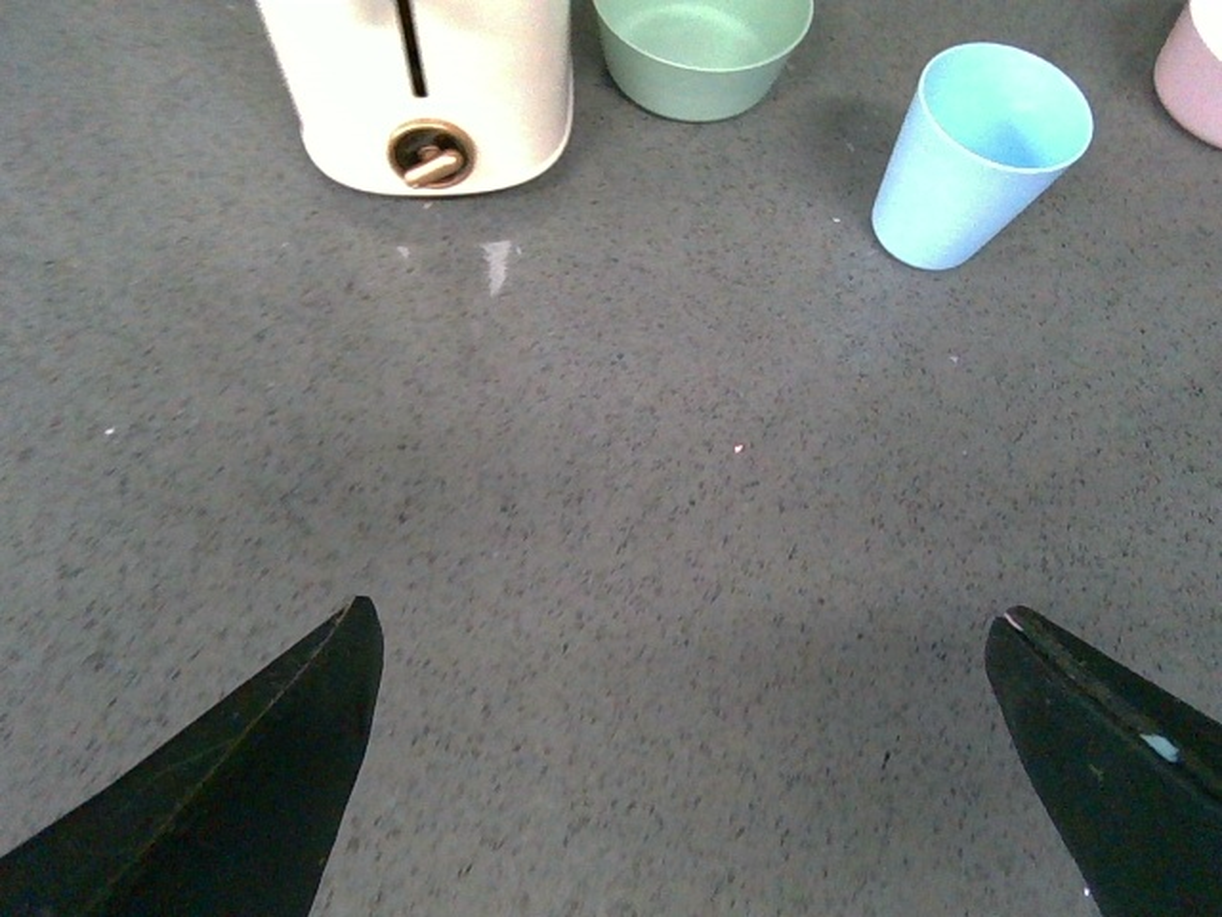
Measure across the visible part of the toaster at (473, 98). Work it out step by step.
Real size ≈ 12.7 cm
Opposite edges: (293, 98), (571, 98)
Size in pixels = 571 − 293 = 278 px
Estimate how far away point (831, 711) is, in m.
0.299
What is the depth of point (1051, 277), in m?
0.399
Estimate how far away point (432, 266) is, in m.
0.374
